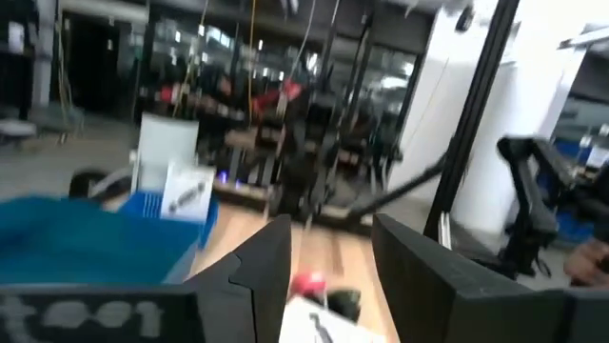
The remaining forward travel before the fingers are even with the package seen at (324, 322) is 0.17 m.
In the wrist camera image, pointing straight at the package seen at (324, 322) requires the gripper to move down.
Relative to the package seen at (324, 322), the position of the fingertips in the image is higher.
